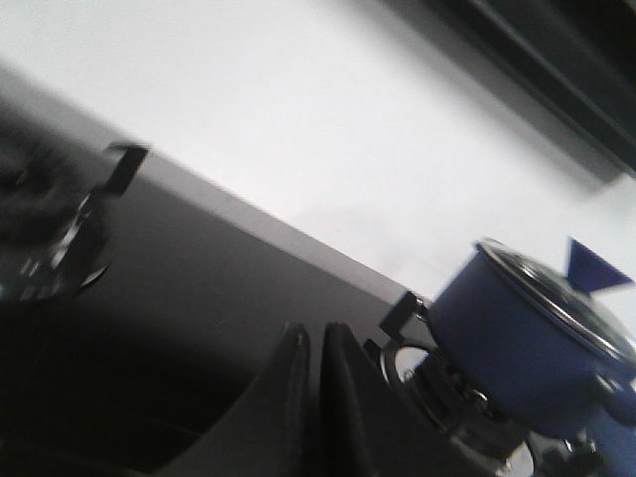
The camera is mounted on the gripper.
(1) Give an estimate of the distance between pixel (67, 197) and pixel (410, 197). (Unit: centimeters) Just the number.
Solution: 44.3
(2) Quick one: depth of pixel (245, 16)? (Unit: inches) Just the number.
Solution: 21.3
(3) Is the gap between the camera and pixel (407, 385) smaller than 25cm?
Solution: No.
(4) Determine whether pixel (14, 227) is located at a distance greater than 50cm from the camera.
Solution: No.
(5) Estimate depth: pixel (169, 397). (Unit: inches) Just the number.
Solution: 11.1
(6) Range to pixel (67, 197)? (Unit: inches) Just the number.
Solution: 12.4
